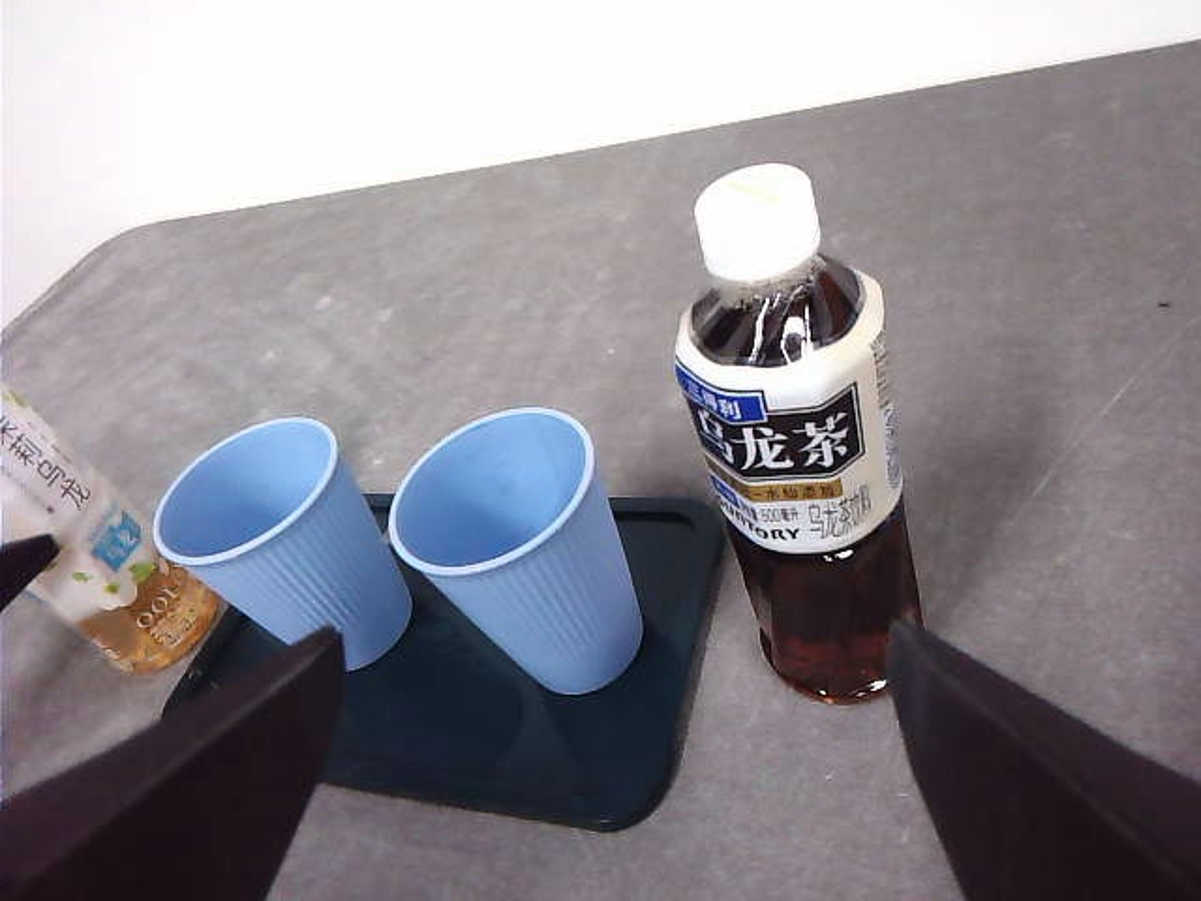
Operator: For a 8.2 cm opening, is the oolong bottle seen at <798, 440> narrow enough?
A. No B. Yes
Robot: B.
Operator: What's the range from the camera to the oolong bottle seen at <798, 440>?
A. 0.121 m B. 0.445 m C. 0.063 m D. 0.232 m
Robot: D.
